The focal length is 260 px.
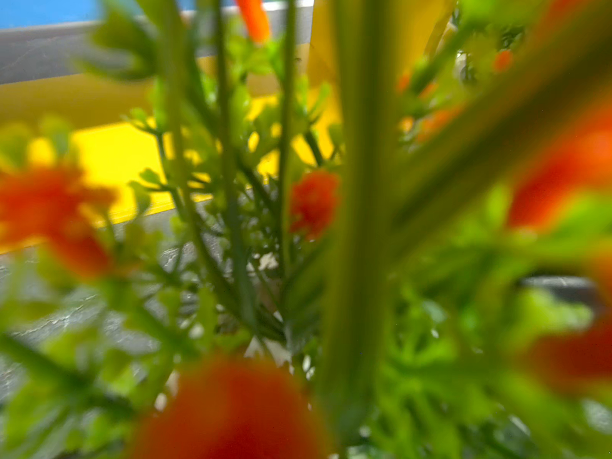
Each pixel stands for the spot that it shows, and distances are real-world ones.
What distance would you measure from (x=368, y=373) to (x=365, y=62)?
0.05 metres

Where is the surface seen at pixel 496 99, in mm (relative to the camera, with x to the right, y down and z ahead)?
(25, -16, 36)

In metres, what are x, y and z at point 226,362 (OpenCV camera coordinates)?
(-0.015, 0.024, 0.049)

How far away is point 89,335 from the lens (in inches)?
2.53

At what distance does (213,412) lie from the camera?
49 mm

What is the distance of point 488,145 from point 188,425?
0.07 meters

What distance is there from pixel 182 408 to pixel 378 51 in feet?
0.21

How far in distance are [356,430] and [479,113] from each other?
0.06 metres

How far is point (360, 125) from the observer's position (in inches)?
1.54

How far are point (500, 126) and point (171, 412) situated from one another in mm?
70

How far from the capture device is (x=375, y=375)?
0.05 metres

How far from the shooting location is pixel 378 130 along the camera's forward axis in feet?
0.13

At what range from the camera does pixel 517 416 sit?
4.6 cm

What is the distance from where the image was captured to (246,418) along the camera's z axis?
1.68 inches

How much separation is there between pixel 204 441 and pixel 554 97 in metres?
0.08

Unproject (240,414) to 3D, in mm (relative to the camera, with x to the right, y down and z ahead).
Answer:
(-11, 29, 43)

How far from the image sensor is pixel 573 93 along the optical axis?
0.110 feet

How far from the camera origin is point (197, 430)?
5.6cm
